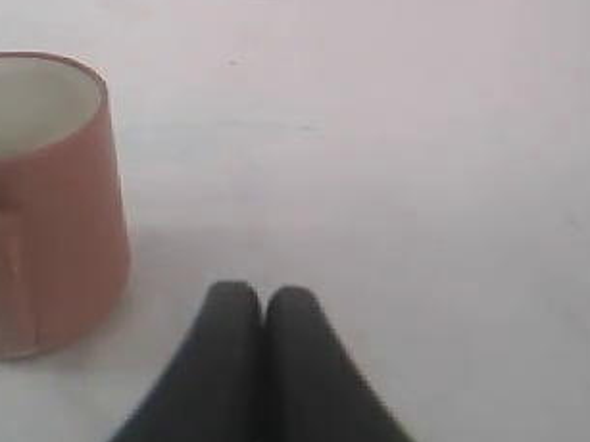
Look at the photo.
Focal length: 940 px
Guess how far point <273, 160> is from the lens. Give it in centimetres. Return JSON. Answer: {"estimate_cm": 47}
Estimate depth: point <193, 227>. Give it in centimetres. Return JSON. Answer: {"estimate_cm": 43}
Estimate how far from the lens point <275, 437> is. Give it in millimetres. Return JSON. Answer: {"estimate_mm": 98}
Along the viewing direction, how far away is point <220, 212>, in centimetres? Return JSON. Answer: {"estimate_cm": 44}
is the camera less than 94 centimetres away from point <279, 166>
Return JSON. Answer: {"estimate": true}
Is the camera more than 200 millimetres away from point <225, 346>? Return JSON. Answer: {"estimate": false}
